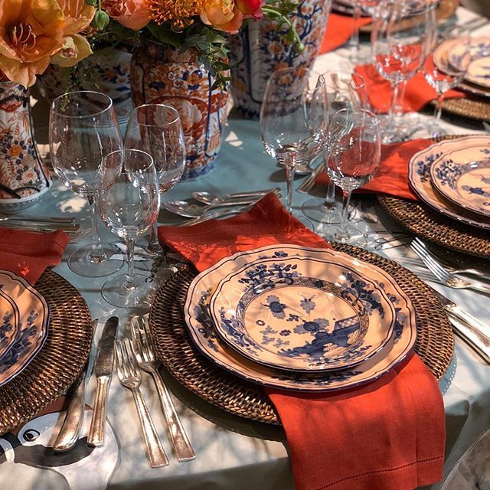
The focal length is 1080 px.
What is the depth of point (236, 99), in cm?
173.4
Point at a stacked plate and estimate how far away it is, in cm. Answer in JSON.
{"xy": [299, 318], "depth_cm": 122.9}
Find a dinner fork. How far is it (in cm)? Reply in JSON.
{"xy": [161, 389], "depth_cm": 115.2}
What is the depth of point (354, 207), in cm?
148.1
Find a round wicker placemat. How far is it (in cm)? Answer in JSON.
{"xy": [253, 393], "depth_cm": 112.2}
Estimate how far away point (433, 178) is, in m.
1.458
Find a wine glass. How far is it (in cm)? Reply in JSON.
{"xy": [83, 166], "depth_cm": 132.5}
